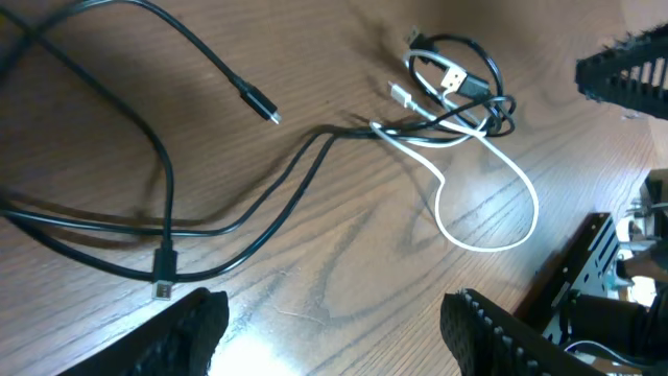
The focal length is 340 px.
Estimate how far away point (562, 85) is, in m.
0.482
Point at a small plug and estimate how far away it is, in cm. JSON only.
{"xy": [165, 256], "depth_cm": 16.9}
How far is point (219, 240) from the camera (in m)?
0.199
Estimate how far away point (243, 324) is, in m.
0.203
